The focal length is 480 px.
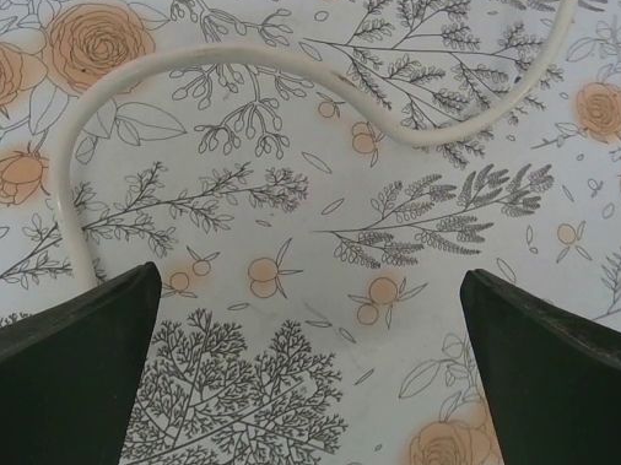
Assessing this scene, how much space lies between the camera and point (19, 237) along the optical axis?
0.166 meters

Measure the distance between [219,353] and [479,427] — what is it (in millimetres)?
106

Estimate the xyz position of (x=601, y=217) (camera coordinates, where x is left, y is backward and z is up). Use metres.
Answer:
(-0.133, -0.217, 0.007)

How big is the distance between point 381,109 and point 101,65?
0.111 metres

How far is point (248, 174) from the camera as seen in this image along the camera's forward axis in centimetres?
18.6

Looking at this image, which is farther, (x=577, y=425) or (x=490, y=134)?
(x=490, y=134)

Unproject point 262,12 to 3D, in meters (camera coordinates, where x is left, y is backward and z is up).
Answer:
(0.020, -0.196, 0.091)

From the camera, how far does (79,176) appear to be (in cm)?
17.3

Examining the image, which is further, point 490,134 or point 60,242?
point 490,134

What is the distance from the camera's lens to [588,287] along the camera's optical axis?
21.1cm

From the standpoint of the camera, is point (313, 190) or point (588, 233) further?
point (588, 233)

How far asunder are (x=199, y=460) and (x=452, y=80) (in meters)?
0.183

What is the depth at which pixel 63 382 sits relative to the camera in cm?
9.5

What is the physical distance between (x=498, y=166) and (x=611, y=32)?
101 millimetres

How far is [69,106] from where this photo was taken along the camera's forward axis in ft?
0.576

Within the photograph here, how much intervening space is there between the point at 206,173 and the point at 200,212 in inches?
0.60

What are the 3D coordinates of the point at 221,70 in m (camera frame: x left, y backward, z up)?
(0.035, -0.189, 0.064)

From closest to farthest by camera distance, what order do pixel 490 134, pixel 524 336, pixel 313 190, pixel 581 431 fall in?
pixel 581 431, pixel 524 336, pixel 313 190, pixel 490 134

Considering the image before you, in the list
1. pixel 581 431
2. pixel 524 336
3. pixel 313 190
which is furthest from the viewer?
pixel 313 190

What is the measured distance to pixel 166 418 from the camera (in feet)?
0.553

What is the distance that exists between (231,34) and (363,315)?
0.406ft

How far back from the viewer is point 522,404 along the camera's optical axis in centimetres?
10.7

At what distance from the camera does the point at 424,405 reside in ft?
0.617
